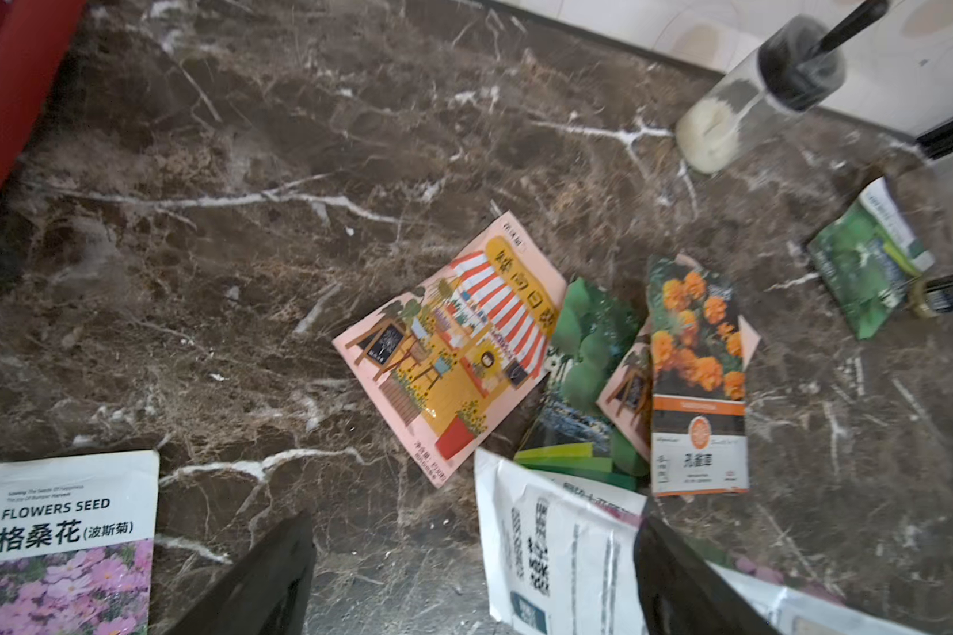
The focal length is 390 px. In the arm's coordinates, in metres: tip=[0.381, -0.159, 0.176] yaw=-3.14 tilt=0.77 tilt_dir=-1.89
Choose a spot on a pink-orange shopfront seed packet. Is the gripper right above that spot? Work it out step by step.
Pink-orange shopfront seed packet: at (444, 356)
Going straight down, the gripper lands at: (391, 469)
Offset right in the image: about 0.033 m
Offset up in the image: about 0.070 m
Image right, in the arm's axes = (cos(yaw), sin(yaw)) = (cos(-3.14), sin(-3.14)) = (-1.000, -0.002)
Image up, in the arm's axes = (-sin(yaw), cos(yaw)) = (0.002, -1.000)
Move = offset right * image right + offset up * image up = 0.033 * (-1.000, -0.002) + 0.070 * (0.002, -1.000) = (-0.033, -0.070) m
Goal = tip + move = (0.381, -0.159) + (-0.033, -0.070) = (0.348, -0.229) m
Length of the move = sqrt((-0.033)^2 + (-0.070)^2) = 0.077 m
Lined up (within 0.02 m)? 0.077 >= 0.02, so no
